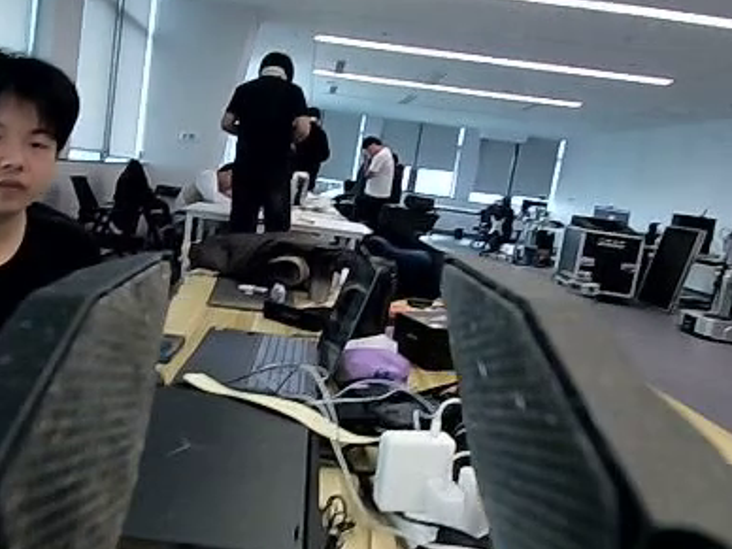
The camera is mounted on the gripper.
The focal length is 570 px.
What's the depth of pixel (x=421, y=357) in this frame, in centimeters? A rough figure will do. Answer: 124
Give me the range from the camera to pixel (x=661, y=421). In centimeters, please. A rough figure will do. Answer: 6
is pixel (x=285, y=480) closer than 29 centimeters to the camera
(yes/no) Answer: no
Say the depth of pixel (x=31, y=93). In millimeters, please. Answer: 789
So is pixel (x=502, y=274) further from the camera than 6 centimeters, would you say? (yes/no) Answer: yes
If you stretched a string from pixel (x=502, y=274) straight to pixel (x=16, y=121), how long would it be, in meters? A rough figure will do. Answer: 0.90
